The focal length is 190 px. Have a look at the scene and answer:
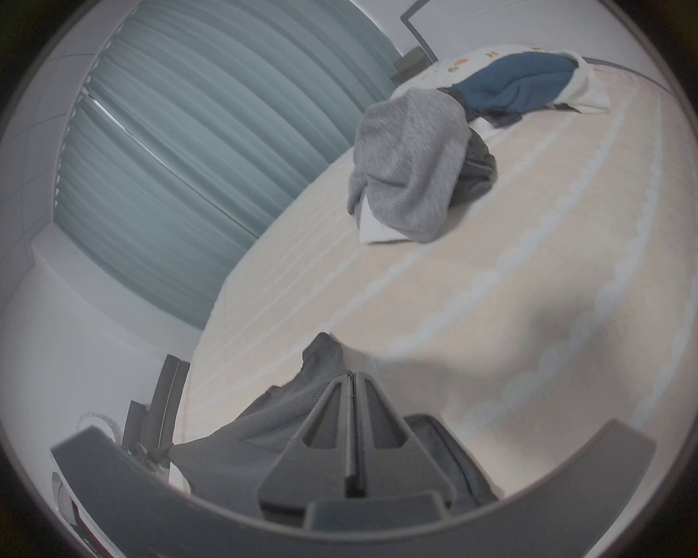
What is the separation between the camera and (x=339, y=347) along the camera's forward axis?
18.9 centimetres

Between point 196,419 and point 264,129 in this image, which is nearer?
point 196,419

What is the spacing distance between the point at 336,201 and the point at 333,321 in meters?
0.368

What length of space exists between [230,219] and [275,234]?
0.790 metres

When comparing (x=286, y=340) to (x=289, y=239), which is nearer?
(x=286, y=340)

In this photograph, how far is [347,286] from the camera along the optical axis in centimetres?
24.8

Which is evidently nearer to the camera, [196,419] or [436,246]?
[436,246]

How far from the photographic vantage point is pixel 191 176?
1.037 meters

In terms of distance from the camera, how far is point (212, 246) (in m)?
1.403

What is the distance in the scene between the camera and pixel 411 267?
193 mm

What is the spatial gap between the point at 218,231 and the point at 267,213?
0.468 metres

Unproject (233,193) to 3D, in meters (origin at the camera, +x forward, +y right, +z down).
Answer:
(1.189, -0.849, -0.632)

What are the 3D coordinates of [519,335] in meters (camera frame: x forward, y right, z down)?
(0.096, 0.114, 0.037)

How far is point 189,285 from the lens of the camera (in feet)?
5.346

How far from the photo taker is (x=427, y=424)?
101 mm

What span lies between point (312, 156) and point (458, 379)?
1408mm

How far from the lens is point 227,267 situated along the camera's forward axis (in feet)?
5.100

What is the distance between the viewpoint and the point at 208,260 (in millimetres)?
1483

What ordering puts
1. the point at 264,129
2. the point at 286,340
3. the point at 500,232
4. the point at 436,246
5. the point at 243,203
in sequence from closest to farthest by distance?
the point at 500,232 → the point at 436,246 → the point at 286,340 → the point at 264,129 → the point at 243,203

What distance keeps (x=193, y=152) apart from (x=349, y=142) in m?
1.128

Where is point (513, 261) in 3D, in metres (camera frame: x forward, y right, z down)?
(0.121, 0.133, -0.015)

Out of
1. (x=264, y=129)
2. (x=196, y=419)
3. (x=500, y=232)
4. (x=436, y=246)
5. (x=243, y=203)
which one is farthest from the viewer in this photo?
(x=243, y=203)

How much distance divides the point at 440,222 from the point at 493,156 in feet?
0.469
